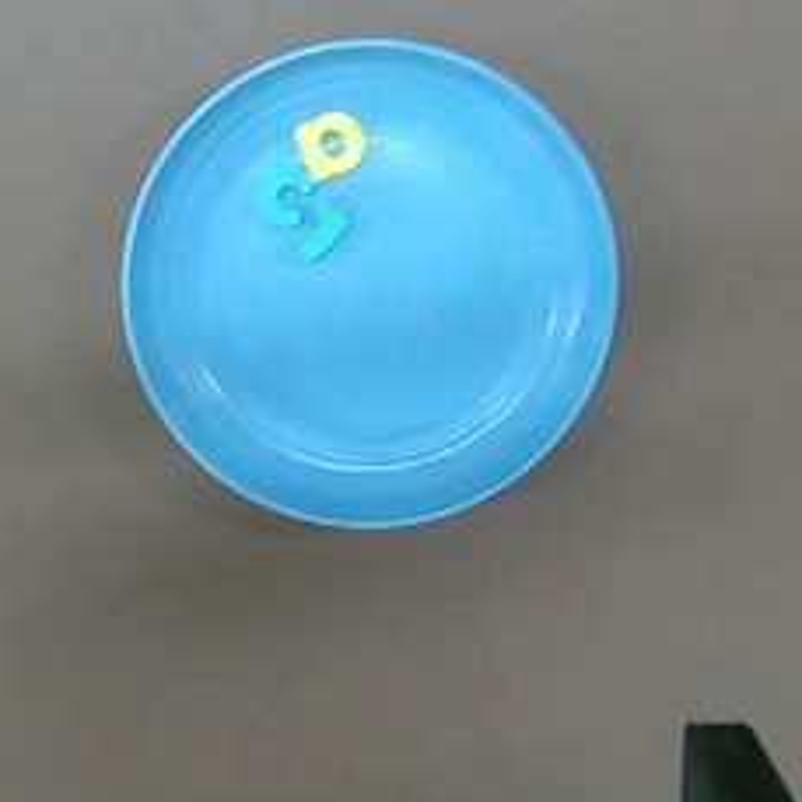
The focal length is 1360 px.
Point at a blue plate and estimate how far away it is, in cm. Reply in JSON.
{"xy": [372, 243], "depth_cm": 56.0}
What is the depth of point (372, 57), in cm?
53.6
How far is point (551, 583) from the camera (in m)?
0.59
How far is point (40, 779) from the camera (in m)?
0.58
